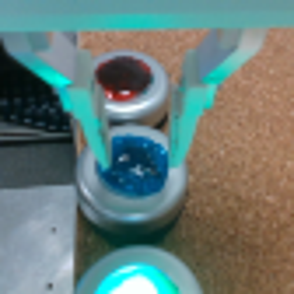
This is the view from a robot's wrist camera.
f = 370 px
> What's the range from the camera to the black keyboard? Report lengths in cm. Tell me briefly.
The black keyboard appears at a camera distance of 193.4 centimeters.
